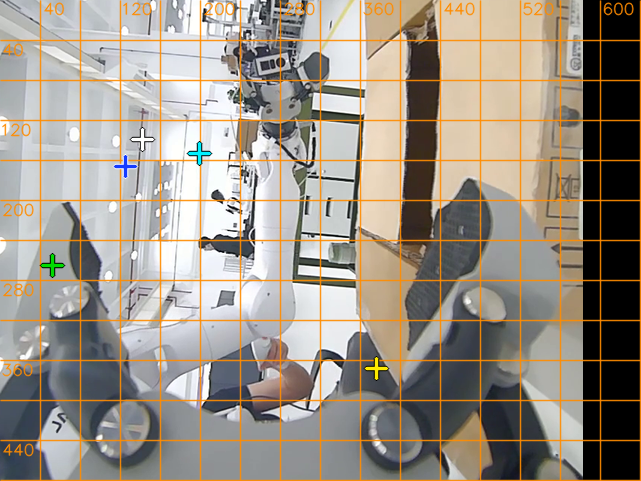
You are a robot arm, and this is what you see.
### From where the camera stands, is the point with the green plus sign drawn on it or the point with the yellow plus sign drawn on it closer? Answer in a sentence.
Between the point with the green plus sign drawn on it and the point with the yellow plus sign drawn on it, the one closer to the camera is the point with the green plus sign drawn on it.

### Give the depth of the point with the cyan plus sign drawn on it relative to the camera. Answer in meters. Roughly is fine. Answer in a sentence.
In this image, the depth of the point with the cyan plus sign drawn on it is roughly 6.3 m.

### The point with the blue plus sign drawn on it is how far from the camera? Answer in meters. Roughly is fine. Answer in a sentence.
From the viewpoint of this photo, the point with the blue plus sign drawn on it is 6.1 m away.

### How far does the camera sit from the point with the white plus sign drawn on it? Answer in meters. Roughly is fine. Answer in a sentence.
From the lens, the point with the white plus sign drawn on it is about 6.5 m away.

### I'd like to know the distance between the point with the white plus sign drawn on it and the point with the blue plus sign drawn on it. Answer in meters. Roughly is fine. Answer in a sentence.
The 3D distance between the point with the white plus sign drawn on it and the point with the blue plus sign drawn on it comes to 0.7 m.

